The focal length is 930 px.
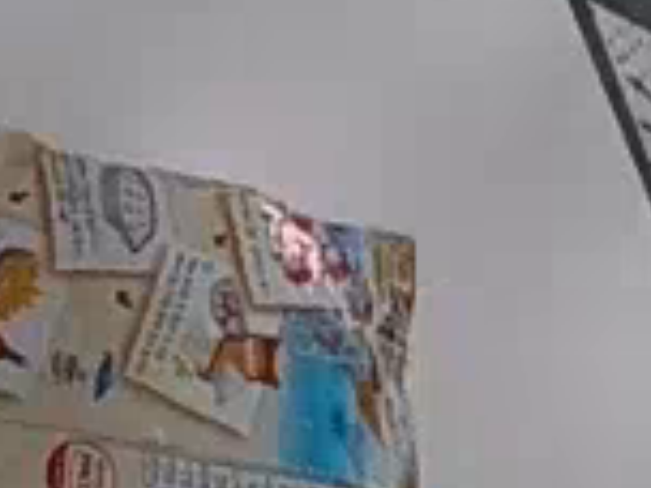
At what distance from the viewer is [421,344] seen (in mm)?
385

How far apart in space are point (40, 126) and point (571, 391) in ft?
0.870

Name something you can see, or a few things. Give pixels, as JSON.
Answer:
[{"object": "snack bag", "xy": [109, 318]}]

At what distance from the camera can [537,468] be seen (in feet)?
1.302

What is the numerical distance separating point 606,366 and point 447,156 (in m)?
0.124

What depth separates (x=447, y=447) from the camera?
36.7cm

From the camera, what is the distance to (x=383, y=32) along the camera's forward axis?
0.480 m

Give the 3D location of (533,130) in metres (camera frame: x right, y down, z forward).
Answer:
(0.110, -0.062, 0.532)

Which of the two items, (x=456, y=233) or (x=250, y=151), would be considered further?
(x=456, y=233)

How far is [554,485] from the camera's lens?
1.306ft

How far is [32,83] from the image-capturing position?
311mm

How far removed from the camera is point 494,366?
410 mm

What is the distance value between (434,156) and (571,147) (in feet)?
0.416

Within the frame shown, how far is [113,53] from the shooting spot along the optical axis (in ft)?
1.132

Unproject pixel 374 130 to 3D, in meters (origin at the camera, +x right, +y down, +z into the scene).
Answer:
(0.020, -0.052, 0.434)

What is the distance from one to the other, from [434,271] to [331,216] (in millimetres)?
57
